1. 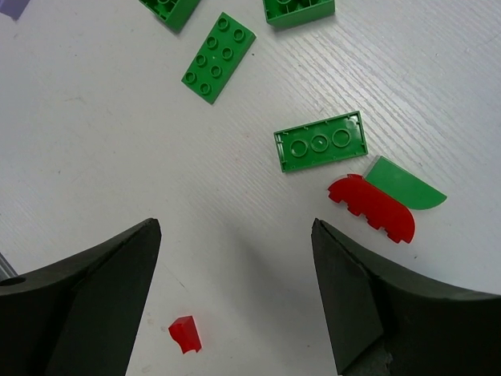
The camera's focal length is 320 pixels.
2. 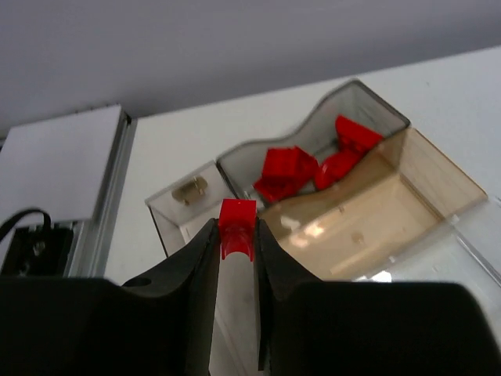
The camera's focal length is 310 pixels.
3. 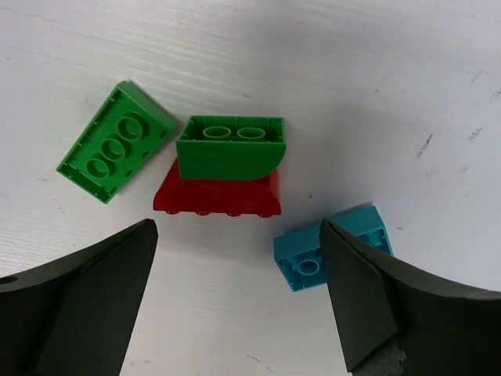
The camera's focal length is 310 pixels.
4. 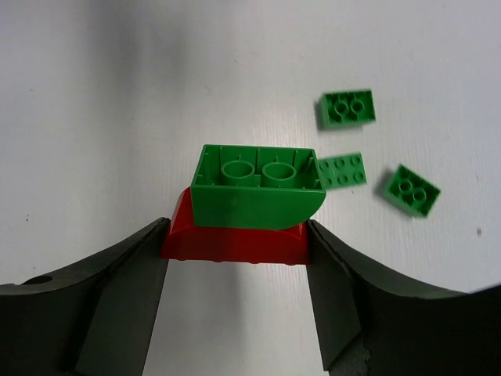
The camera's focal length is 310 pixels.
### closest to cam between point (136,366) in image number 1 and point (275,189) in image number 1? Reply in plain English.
point (275,189) in image number 1

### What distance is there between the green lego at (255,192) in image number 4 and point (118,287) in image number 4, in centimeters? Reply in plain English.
Around 5.2 centimetres.

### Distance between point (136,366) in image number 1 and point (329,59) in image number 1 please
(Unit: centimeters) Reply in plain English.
My estimate is 34.1 centimetres.

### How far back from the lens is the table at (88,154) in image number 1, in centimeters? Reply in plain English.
Estimated at 30.6 centimetres.

